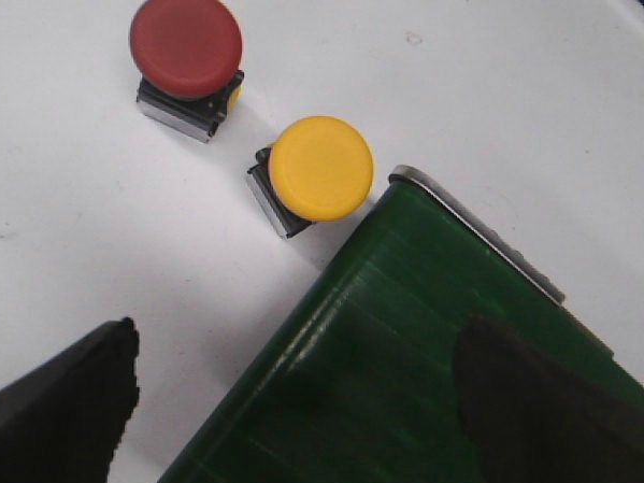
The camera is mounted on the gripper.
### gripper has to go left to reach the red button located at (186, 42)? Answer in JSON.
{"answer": true}

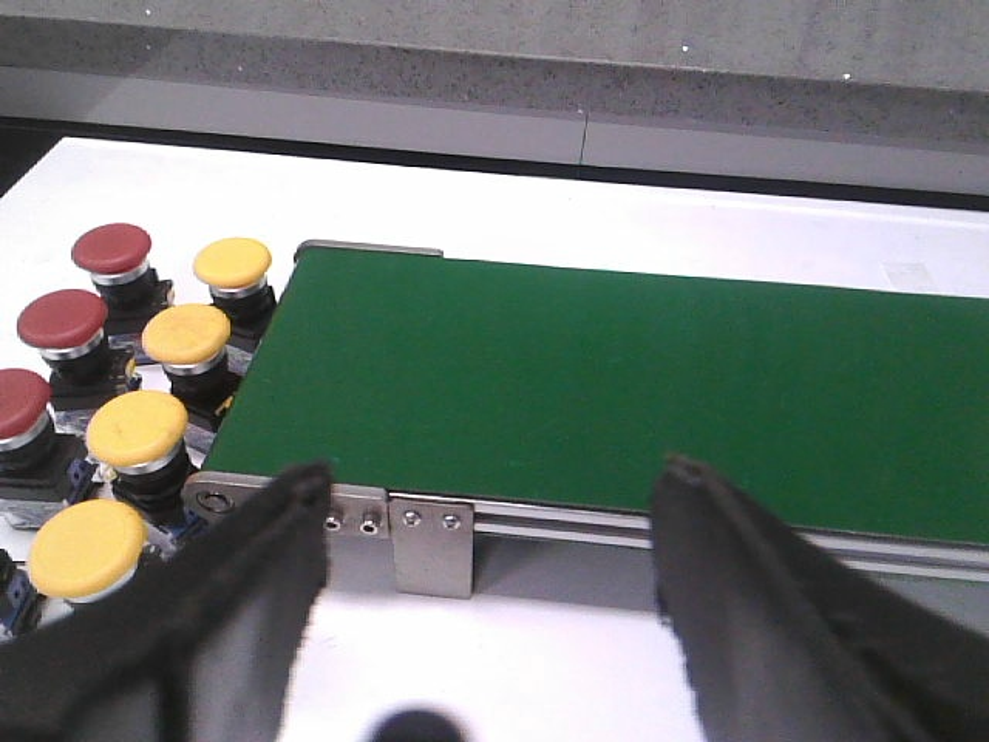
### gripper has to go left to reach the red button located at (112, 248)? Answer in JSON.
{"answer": true}

